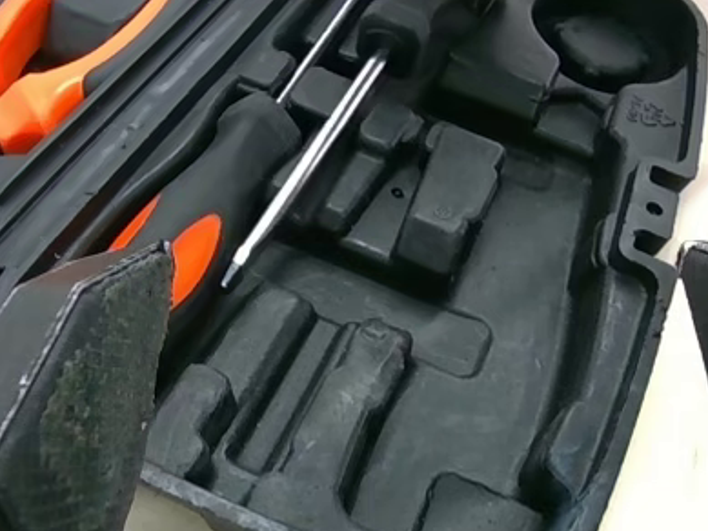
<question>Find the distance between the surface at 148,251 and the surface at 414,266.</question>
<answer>The surface at 414,266 lies at a distance from the surface at 148,251 of about 11.0 cm.</answer>
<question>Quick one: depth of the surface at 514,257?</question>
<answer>Looking through the camera, the surface at 514,257 is about 21.2 cm away.</answer>
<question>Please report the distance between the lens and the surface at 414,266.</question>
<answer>Relative to the camera, the surface at 414,266 sits at a depth of 19.9 cm.</answer>
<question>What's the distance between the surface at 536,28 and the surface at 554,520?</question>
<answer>The estimated distance from the surface at 554,520 to the surface at 536,28 is 18.3 cm.</answer>
